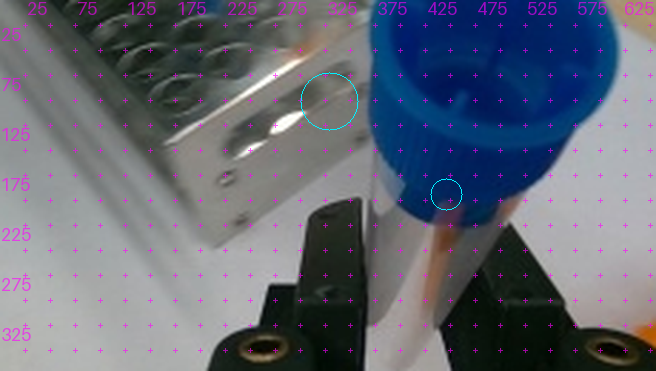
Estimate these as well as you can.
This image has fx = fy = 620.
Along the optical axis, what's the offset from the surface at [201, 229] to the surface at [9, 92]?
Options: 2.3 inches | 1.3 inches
2.3 inches

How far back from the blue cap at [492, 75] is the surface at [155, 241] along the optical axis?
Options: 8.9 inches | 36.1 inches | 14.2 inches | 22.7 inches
8.9 inches

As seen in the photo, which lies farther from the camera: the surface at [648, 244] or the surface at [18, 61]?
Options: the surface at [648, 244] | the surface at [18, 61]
the surface at [18, 61]

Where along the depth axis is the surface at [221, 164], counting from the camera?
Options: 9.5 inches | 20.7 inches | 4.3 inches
9.5 inches

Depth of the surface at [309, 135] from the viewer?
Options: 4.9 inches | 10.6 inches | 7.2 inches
10.6 inches

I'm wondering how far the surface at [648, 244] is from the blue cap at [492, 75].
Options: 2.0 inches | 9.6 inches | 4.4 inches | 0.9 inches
9.6 inches

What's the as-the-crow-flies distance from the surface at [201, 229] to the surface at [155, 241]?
0.8 inches

